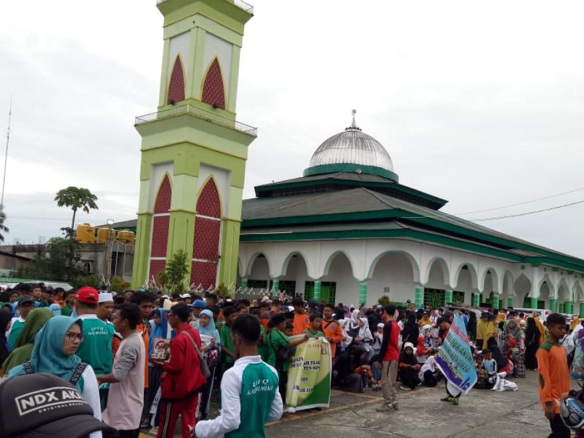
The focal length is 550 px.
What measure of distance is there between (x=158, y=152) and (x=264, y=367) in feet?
87.4

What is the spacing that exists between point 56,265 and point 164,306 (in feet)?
74.2

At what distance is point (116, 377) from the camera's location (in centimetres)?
467

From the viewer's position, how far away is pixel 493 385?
11588mm

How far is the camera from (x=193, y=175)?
91.2ft

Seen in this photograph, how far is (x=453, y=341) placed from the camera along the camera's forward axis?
9.91 m

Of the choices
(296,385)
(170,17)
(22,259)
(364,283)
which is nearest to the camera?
(296,385)

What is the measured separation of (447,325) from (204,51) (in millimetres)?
21300

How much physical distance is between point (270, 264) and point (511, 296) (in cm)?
1520

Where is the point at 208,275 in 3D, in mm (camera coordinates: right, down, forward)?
(-4269, 2949, 28706)

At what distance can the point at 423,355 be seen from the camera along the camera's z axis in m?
11.9

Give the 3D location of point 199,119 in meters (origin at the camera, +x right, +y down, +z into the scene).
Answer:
(-4.57, -4.95, 27.81)

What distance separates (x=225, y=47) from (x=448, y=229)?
15184mm

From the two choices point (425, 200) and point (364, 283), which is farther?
point (425, 200)

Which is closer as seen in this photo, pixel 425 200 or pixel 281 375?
pixel 281 375

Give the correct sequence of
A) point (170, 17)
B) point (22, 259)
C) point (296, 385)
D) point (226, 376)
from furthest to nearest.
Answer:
point (22, 259) → point (170, 17) → point (296, 385) → point (226, 376)

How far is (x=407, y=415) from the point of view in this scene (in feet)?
28.5

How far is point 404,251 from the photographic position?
80.7ft

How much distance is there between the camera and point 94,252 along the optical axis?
37.0 m

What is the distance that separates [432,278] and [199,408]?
22.3 m

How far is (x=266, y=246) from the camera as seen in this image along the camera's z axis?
3033 centimetres

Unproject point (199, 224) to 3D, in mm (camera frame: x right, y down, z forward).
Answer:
(-4687, 296, 28417)
